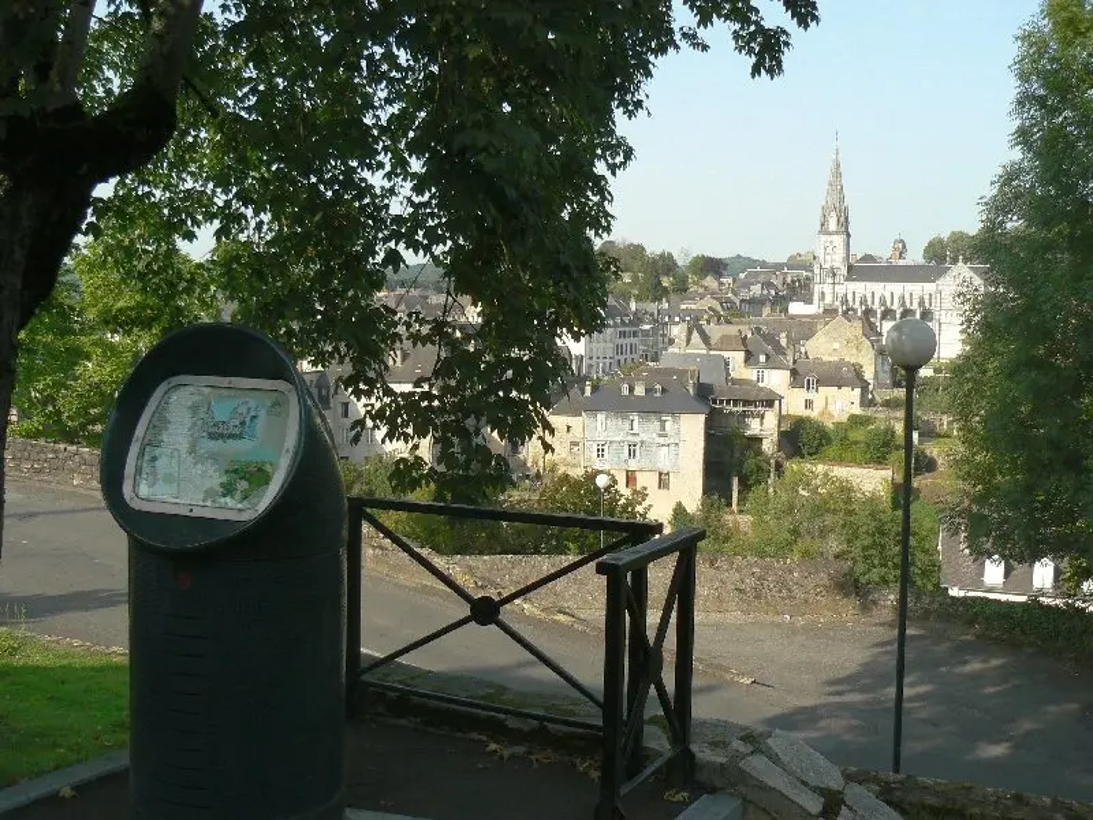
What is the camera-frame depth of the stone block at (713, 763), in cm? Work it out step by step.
Edge pixels: (711, 745), (711, 787)
True size across the line of sight ≈ 17.9 cm
Size in pixels = 787 − 745 = 42 px
Focal length ≈ 1250 px
Depth = focal length × true size ÷ size in pixels = 1250 × 17.9 ÷ 42 = 532.7 cm
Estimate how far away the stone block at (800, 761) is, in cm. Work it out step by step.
Edge pixels: (768, 737), (842, 790)
True size across the line of sight ≈ 40.7 cm
Size in pixels = √((842 − 768)² + (790 − 737)²) = 91 px
Depth = focal length × true size ÷ size in pixels = 1250 × 40.7 ÷ 91 = 559.1 cm
